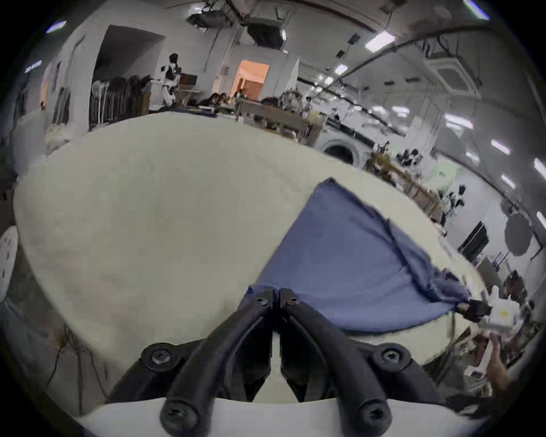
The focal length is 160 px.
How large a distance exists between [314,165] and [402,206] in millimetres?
669

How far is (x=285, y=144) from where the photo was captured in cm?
74.4

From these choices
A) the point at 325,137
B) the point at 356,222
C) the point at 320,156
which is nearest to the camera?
the point at 356,222

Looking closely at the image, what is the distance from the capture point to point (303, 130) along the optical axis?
1.60 metres

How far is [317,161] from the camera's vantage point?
708mm

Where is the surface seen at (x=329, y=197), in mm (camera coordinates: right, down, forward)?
(144, -54, 397)

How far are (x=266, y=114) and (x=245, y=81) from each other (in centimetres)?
519.8

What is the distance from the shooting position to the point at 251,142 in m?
0.55

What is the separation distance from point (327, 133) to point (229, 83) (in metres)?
5.66

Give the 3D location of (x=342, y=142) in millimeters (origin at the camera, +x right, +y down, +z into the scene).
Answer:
(683, -755, 1400)

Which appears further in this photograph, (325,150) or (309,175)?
(325,150)

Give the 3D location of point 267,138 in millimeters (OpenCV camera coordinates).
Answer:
(-28, -389, 720)

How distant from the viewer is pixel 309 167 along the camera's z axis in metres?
0.57

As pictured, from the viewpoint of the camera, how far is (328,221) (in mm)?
316

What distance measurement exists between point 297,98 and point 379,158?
108.9cm

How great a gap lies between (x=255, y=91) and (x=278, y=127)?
455.5 cm

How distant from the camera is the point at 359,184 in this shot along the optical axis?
0.71 meters

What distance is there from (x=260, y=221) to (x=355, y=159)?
163.8cm

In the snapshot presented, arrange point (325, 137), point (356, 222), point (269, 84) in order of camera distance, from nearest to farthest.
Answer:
point (356, 222) → point (325, 137) → point (269, 84)

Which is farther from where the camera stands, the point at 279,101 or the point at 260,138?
the point at 279,101

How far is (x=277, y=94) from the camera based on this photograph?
481.0 centimetres

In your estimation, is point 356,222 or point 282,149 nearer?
point 356,222

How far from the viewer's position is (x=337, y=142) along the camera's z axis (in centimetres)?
140.7
